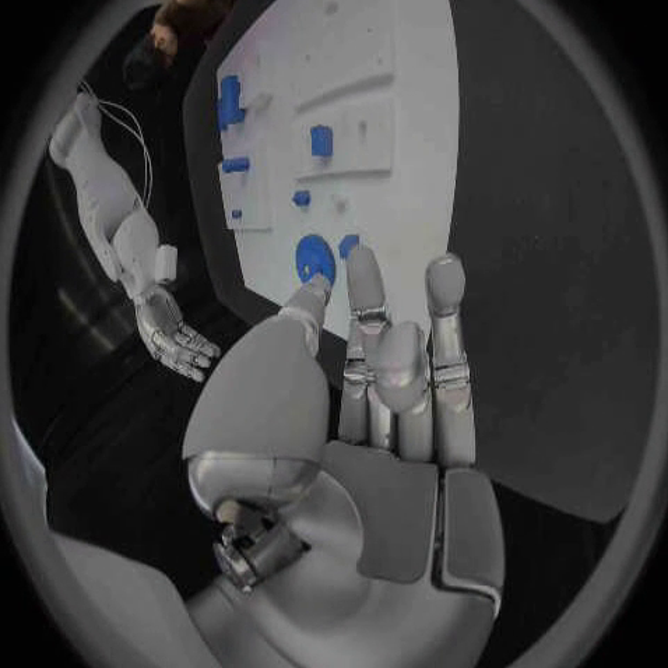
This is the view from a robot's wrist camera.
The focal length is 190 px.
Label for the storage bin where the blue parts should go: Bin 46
Prompt: How far apart, point to point, are the blue disc at column 316, row 257 and point column 280, row 206?
Response: 3.5 inches.

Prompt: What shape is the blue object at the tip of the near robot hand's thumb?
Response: It is round, like a disc.

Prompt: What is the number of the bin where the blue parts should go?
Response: Bin 46

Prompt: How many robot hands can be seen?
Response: There are two robot hands.

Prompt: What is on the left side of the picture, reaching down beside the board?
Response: It is a white robot arm with a metallic hand.

